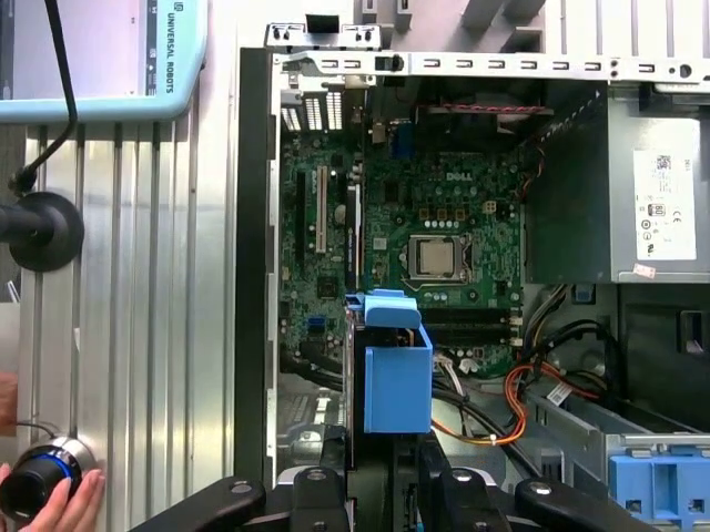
point (444,58) depth estimate (meters)	0.293
point (173,125)–point (81,215) distance (meters)	0.134
point (409,135) range from camera (meters)	0.421
point (409,135) → point (444,58) length (meters)	0.129
point (402,243) camera range (meters)	0.443
true distance point (156,54) to point (445,288) (meters)	0.367
